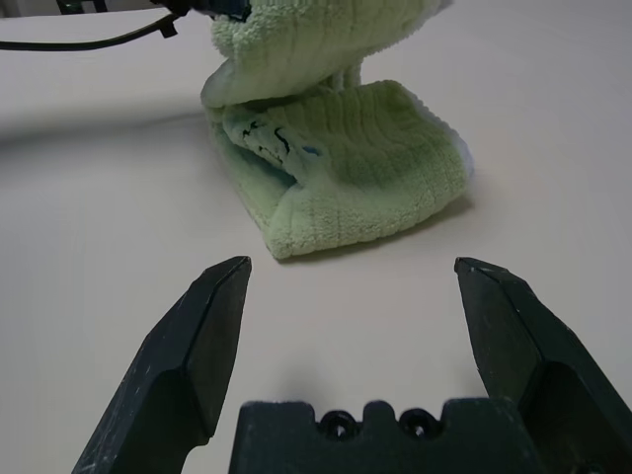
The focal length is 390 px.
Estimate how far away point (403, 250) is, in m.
0.222
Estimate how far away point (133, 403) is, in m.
0.069
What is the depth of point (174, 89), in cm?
36.8
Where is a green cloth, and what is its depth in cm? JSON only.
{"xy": [339, 162], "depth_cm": 23.7}
